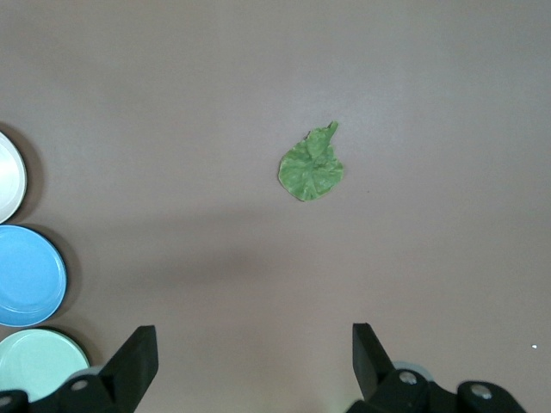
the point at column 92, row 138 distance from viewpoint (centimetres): 60
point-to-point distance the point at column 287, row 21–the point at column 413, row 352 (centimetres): 66
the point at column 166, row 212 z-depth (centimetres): 62
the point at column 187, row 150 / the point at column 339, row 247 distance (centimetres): 33
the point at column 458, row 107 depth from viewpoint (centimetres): 59
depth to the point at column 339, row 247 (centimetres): 63
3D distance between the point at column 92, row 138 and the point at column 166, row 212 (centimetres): 19
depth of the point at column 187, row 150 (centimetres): 61
